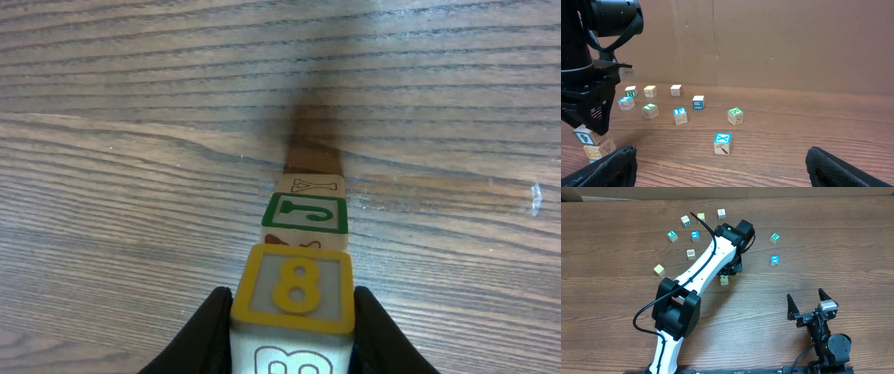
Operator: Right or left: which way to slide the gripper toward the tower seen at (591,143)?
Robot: Left!
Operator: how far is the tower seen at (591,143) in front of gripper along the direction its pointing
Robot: Close to 14.1 centimetres.
